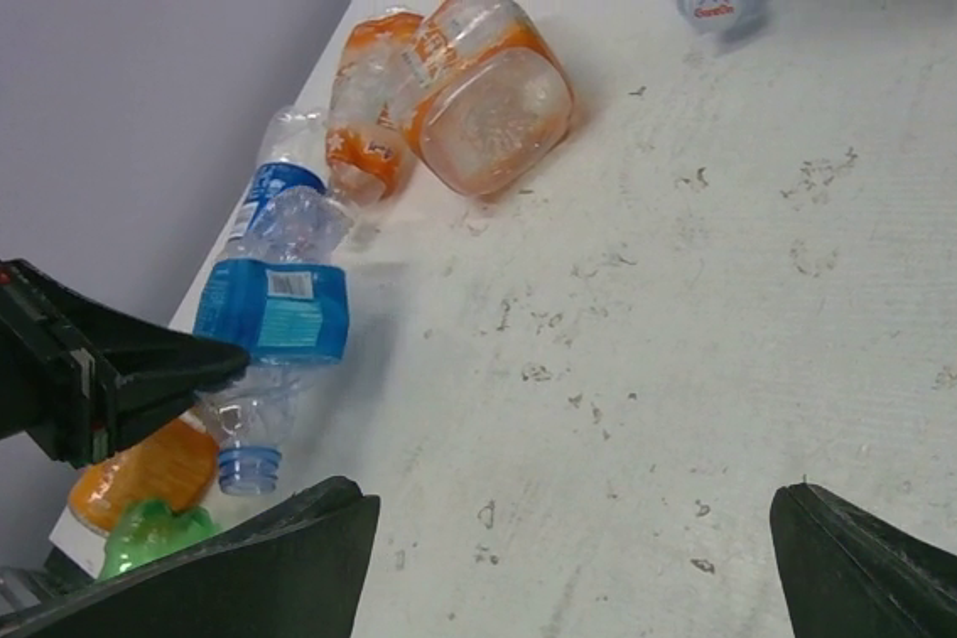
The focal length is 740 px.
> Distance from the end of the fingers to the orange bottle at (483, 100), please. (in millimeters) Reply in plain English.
The straight-line distance between the gripper tips and the orange bottle at (483, 100) is 346 mm.
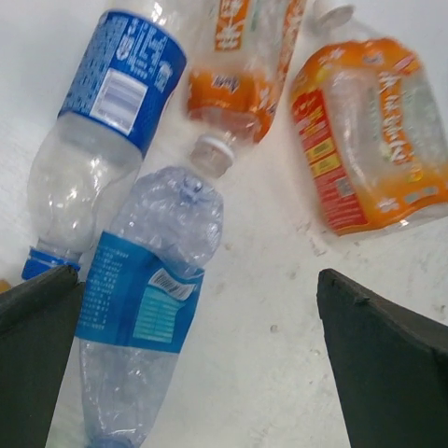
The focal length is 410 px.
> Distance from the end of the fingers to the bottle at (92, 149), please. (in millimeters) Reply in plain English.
The straight-line distance between the gripper tips and the bottle at (92, 149) is 127 mm.
